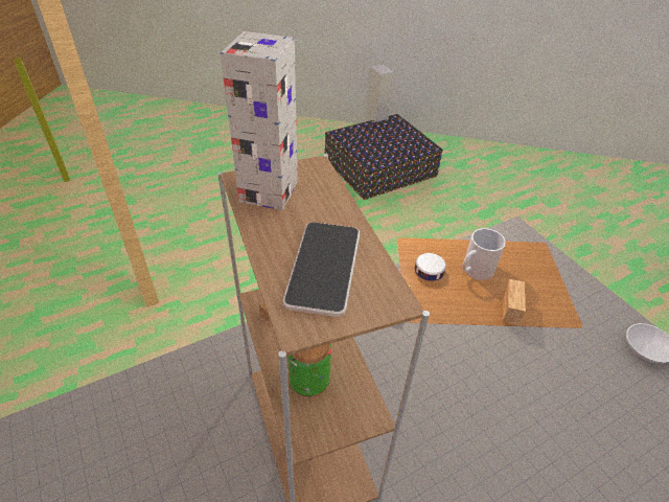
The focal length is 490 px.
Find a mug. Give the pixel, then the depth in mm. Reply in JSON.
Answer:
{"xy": [482, 258], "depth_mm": 1335}

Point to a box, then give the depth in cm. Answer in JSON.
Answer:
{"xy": [262, 116], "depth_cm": 59.8}

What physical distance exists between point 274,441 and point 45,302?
1.885 m

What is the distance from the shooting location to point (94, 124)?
1.732 meters

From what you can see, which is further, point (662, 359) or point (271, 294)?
point (662, 359)

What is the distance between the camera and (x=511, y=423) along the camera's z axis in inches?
42.44

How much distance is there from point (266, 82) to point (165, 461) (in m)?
0.797

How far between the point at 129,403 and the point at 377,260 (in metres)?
0.754

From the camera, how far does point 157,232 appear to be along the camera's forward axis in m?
2.788

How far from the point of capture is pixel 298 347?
52.7 centimetres

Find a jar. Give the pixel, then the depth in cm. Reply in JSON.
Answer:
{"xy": [310, 370], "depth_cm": 73.6}

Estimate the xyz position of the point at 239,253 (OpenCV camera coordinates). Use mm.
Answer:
(-518, 14, 2687)

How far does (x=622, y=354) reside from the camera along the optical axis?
1.221m

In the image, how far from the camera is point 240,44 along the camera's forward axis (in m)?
0.574

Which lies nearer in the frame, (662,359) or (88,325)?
(662,359)

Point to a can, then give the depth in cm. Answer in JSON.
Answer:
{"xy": [430, 267], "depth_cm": 136.9}

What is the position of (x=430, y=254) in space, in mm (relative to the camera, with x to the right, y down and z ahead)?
(274, 10, 1406)

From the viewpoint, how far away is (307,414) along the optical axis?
0.771 meters

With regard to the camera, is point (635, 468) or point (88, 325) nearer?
point (635, 468)

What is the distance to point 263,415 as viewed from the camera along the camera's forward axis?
1.064m

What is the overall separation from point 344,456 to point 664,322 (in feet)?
7.070
